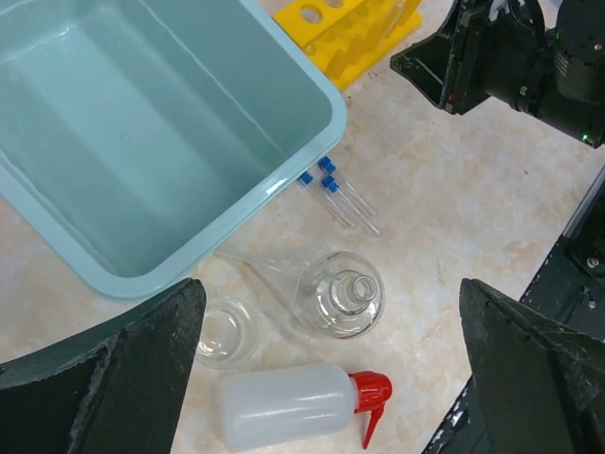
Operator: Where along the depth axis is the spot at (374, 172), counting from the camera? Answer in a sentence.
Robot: Relative to the camera, the spot at (374, 172) sits at a depth of 49.4 cm.
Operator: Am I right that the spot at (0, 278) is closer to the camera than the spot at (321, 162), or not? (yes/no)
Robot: yes
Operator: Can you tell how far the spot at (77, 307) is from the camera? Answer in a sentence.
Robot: The z-distance from the camera to the spot at (77, 307) is 38.0 cm.
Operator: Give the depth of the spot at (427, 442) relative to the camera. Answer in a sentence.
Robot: The spot at (427, 442) sits 42.8 cm from the camera.
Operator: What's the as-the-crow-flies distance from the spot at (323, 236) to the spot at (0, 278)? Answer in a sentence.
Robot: Measured in 3D, the distance from the spot at (323, 236) to the spot at (0, 278) is 27.9 cm.
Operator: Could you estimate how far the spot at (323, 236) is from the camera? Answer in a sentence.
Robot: Looking through the camera, the spot at (323, 236) is about 45.6 cm away.
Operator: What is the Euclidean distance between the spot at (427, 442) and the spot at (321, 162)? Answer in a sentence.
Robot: The distance from the spot at (427, 442) to the spot at (321, 162) is 30.1 cm.
